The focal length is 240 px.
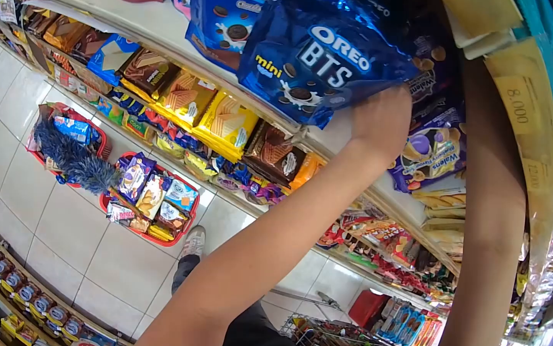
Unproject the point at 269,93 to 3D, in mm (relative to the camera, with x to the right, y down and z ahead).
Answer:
(-5, -85, 245)

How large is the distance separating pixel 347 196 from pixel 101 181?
0.824 m

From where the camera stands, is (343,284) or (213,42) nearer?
(213,42)

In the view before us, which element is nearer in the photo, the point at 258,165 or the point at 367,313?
the point at 258,165

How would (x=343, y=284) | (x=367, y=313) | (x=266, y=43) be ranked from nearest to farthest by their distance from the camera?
1. (x=266, y=43)
2. (x=367, y=313)
3. (x=343, y=284)

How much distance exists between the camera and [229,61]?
242mm

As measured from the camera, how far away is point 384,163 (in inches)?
9.03

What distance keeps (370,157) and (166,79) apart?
0.393 metres

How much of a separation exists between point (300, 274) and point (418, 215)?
1126 millimetres

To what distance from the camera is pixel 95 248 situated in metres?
0.886

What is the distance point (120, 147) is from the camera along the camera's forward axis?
3.176 ft

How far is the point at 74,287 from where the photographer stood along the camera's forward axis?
2.679ft

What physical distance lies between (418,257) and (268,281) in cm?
61.2

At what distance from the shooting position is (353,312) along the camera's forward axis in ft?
4.458

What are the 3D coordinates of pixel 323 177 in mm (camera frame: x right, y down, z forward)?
(45, 4, 226)

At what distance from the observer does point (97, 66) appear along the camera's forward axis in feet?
1.135

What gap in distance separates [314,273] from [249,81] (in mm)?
1329

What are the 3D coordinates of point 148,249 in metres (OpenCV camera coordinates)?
(-0.570, 0.356, 0.928)

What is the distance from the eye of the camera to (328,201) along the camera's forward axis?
21.2cm

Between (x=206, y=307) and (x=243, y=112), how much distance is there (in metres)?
0.324

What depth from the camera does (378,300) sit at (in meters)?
1.271

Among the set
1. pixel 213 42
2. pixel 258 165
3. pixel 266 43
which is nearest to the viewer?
pixel 266 43
